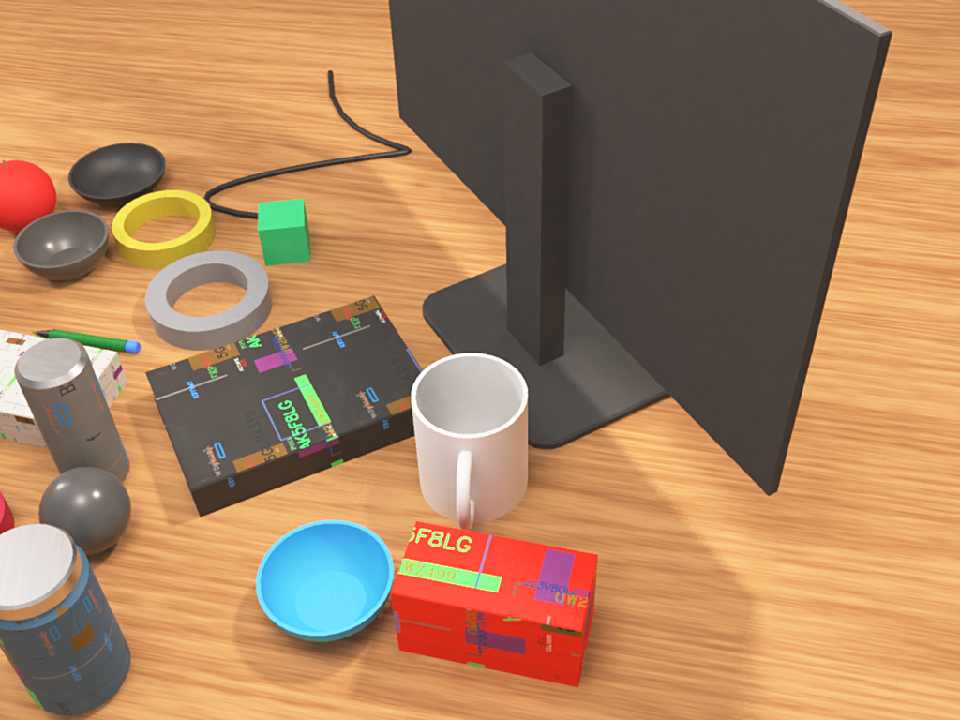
Does the camera see the mug located at (x=472, y=458) at a greater distance than the marker located at (x=94, y=340)?
[A] Yes
[B] No
Answer: [B] No
Depth to the box located at (x=495, y=603), please.
[A] 373 mm
[B] 735 mm
Answer: [B] 735 mm
What's the depth to the spot at pixel (x=88, y=242)?
[A] 1125 mm
[B] 2384 mm
Answer: [A] 1125 mm
Would you say the spot at pixel (x=872, y=122) lies more than 2000 mm from where the camera is?
[A] No
[B] Yes
Answer: [A] No
how far away is the spot at pixel (x=633, y=635) from the camera in this shot
[A] 798 mm
[B] 1505 mm
[C] 2837 mm
[D] 5351 mm
Answer: [A] 798 mm
The spot at pixel (x=703, y=515) — depth?
[A] 871 mm
[B] 1459 mm
Answer: [A] 871 mm
I wonder if the spot at pixel (x=670, y=207) is further away from the camera than the spot at pixel (x=427, y=352).
[A] No
[B] Yes
Answer: [A] No
How far does the camera sit from the spot at pixel (x=579, y=333)?
[A] 1007 mm
[B] 346 mm
[C] 590 mm
Answer: [A] 1007 mm
